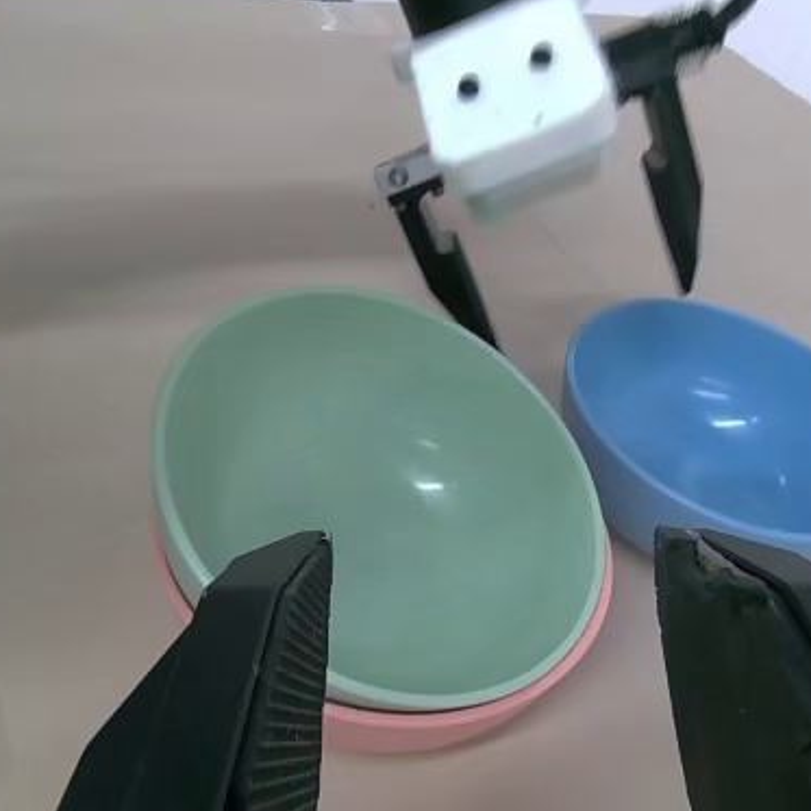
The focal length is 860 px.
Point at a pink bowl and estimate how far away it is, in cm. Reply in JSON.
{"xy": [355, 729], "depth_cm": 21.9}
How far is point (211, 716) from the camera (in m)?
0.065
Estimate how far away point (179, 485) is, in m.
0.223
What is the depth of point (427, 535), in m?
0.291
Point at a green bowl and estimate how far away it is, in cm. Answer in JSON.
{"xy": [346, 414], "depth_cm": 28.8}
